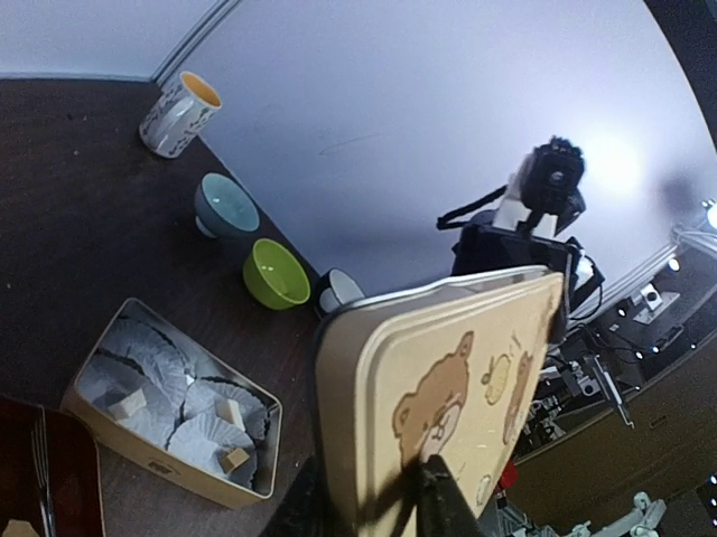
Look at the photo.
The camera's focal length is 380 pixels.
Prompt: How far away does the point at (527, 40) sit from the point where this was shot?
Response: I'd estimate 59.5 cm.

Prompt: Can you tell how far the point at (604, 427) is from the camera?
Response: 242.0 cm or so.

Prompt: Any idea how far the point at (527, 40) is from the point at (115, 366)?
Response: Looks like 82.3 cm.

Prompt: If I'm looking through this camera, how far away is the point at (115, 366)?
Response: Approximately 26.6 cm.

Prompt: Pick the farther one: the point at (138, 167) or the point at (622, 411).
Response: The point at (622, 411) is farther.

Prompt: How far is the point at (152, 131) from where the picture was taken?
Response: Roughly 48.0 cm from the viewpoint.

